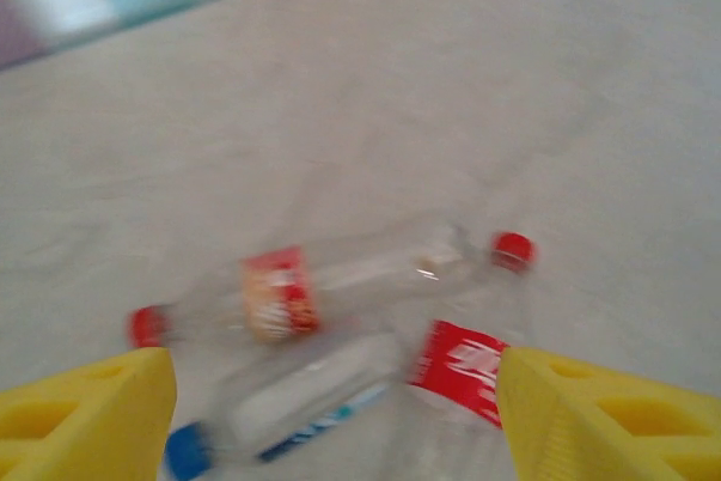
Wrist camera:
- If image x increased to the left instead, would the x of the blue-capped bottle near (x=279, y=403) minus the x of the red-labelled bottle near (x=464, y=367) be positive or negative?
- positive
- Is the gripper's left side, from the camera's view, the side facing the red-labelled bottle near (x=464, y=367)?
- no
